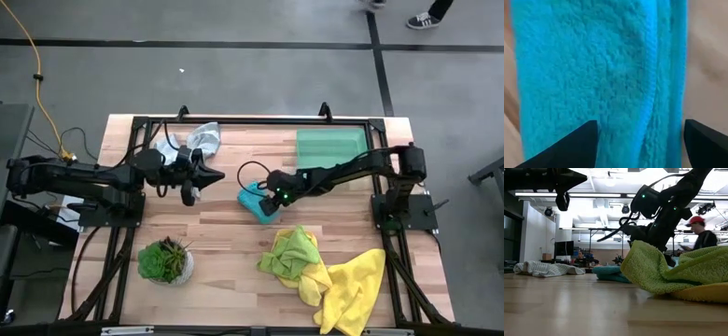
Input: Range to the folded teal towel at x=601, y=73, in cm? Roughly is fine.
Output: 13cm
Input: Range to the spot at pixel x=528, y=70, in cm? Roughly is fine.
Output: 15cm
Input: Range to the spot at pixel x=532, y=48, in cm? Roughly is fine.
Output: 15cm
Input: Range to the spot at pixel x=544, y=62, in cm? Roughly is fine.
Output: 14cm
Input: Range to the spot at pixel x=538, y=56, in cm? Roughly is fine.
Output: 15cm
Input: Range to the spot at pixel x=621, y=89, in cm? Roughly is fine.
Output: 12cm
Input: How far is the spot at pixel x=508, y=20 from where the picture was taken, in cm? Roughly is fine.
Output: 17cm
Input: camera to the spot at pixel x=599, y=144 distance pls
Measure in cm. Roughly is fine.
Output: 12cm
